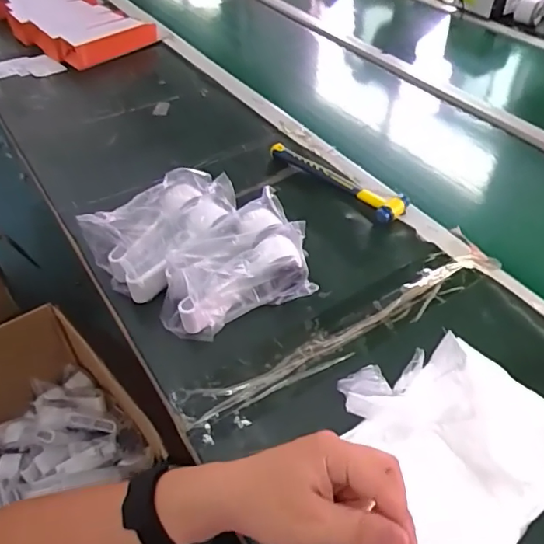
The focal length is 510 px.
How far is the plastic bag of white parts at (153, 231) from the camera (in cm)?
65.2
